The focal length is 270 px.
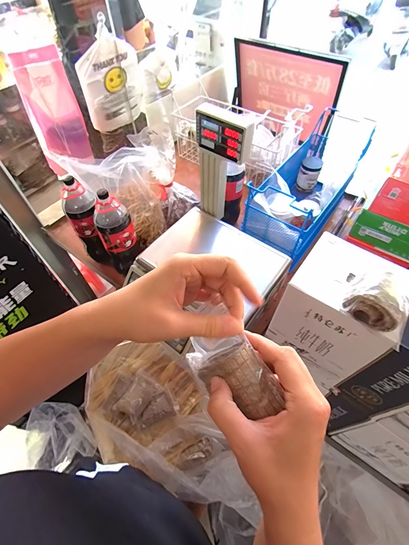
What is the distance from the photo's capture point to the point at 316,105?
1281mm

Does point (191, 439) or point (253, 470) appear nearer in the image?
point (253, 470)

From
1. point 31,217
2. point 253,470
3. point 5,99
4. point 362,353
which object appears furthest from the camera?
point 5,99

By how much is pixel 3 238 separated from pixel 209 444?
27.38 inches

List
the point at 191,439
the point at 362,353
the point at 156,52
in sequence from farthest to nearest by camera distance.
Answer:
the point at 156,52, the point at 191,439, the point at 362,353

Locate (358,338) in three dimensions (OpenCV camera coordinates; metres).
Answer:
(0.205, 0.088, 0.366)

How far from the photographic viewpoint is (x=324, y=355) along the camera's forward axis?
0.441 metres

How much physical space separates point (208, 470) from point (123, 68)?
1303mm

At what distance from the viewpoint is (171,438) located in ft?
2.497

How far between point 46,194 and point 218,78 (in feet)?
4.100

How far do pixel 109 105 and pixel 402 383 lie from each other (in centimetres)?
116.2

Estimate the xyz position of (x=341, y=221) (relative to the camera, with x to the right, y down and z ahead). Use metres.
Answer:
(0.533, -0.200, 1.068)

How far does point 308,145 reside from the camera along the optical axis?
1.058 meters

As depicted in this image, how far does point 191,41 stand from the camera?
56.62 inches

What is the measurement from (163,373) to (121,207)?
51.0cm

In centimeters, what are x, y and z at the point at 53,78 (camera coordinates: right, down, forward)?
(-45.5, -58.2, 82.5)

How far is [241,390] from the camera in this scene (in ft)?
0.778

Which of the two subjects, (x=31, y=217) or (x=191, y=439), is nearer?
(x=191, y=439)

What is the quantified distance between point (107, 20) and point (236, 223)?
0.746 m

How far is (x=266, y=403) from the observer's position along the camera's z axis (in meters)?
0.238

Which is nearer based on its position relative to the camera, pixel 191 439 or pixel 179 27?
pixel 191 439

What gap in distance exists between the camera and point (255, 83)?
4.596 feet

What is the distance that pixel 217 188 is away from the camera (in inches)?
31.51
